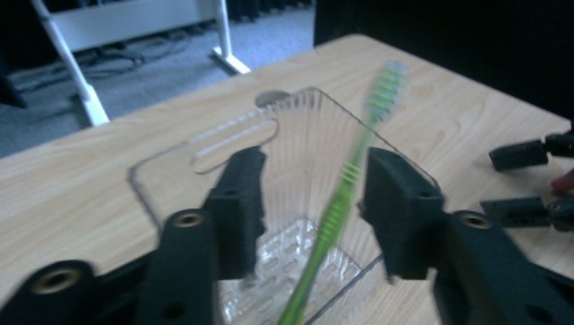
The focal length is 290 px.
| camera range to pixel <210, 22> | 80 in |
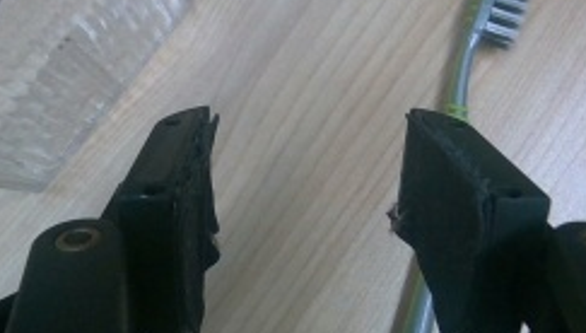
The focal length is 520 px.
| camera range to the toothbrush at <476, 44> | 7 in |
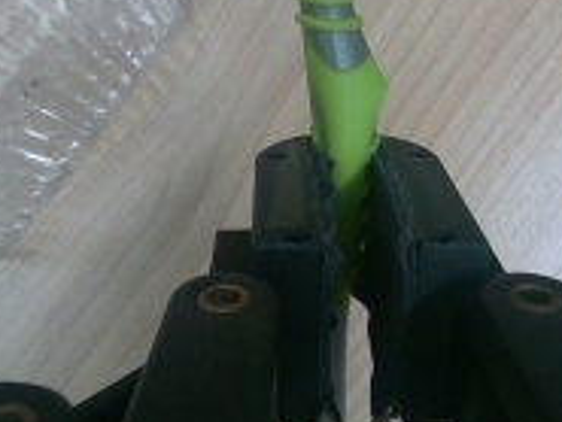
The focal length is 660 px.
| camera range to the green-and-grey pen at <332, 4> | 4 in |
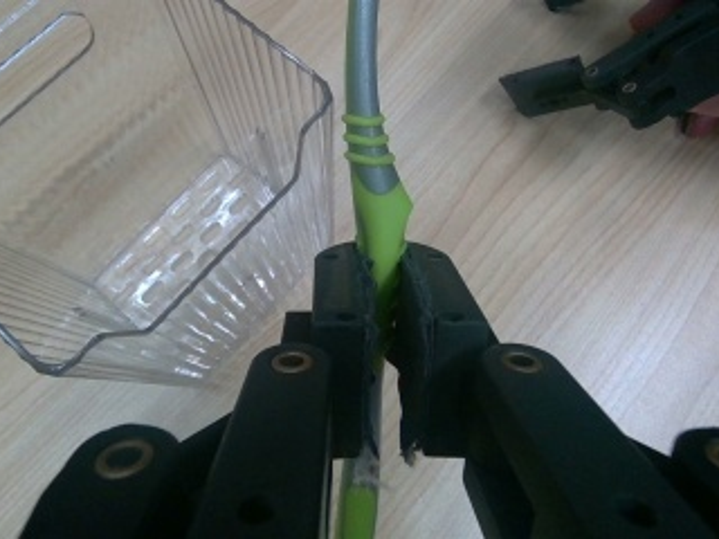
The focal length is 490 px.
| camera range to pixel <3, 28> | 5 in |
